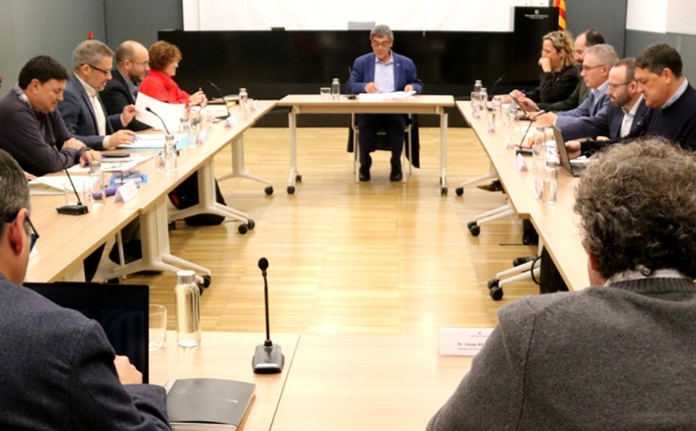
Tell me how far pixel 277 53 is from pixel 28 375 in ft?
30.5

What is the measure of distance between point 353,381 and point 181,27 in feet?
33.5

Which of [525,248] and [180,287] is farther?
[525,248]

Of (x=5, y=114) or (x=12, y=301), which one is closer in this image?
(x=12, y=301)

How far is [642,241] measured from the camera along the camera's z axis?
136 centimetres

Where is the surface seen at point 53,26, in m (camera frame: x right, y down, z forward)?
(-3.37, -2.16, 10.32)

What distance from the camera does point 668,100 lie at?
13.8ft

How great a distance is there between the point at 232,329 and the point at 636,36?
808cm

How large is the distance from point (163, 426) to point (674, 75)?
3.34 metres

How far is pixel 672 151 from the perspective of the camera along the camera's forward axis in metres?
1.51

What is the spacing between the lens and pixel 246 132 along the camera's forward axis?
10.7m

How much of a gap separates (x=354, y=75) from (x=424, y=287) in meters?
3.47

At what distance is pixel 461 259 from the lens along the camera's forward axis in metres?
5.36

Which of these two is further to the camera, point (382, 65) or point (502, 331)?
point (382, 65)

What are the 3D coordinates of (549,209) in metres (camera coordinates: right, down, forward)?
(0.82, -0.02, 3.66)

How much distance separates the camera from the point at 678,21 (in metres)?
9.52

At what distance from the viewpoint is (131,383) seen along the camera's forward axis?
5.84 feet

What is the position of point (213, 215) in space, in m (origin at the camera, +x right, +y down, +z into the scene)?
(-0.92, 0.00, 6.16)

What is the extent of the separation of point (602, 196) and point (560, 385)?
1.11 feet

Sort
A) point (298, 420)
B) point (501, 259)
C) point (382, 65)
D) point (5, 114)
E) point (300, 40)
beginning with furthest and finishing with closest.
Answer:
point (300, 40)
point (382, 65)
point (501, 259)
point (5, 114)
point (298, 420)

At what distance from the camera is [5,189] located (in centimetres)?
147

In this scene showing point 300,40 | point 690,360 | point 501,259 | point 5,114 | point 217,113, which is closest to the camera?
point 690,360

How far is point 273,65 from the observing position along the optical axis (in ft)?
34.0
